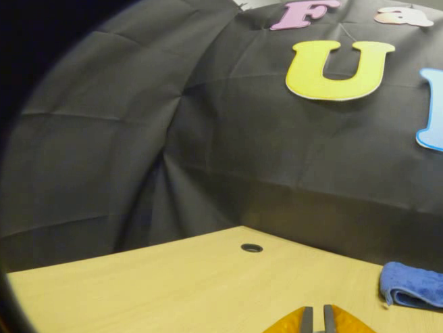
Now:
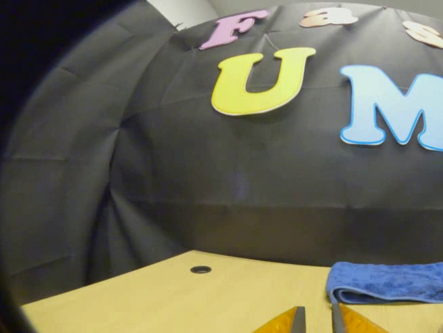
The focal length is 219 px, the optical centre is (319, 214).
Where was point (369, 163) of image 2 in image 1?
[438, 169]
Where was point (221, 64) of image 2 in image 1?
[296, 46]
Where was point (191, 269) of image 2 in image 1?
[241, 245]
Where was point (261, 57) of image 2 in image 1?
[338, 45]
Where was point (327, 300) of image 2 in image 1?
[379, 299]
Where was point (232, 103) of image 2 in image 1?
[308, 86]
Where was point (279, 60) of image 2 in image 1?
[357, 51]
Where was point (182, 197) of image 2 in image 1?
[243, 172]
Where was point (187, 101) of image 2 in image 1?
[259, 77]
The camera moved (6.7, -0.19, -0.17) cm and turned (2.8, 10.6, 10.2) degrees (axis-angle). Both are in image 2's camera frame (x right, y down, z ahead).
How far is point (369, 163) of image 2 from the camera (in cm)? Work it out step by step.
Match in image 1: (438, 169)
Lens distortion: too large to triangulate
Depth ~ 62.7 cm
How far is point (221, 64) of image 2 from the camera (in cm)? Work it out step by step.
Match in image 1: (296, 46)
Lens distortion: too large to triangulate
Depth ~ 65.2 cm
